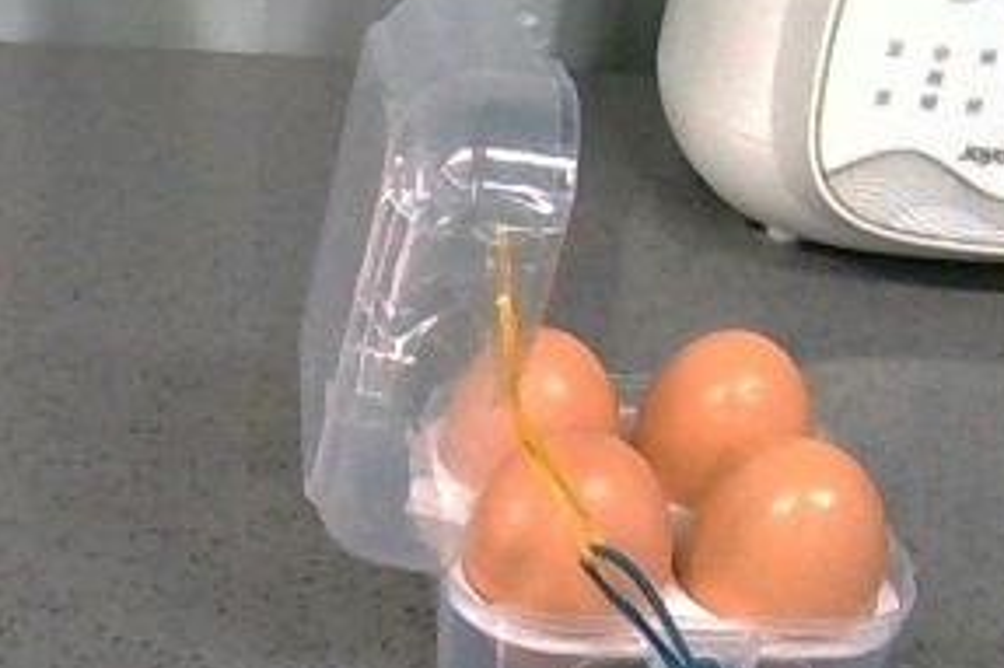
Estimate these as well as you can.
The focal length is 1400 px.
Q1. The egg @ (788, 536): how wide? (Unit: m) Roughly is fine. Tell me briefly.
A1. About 0.04 meters.

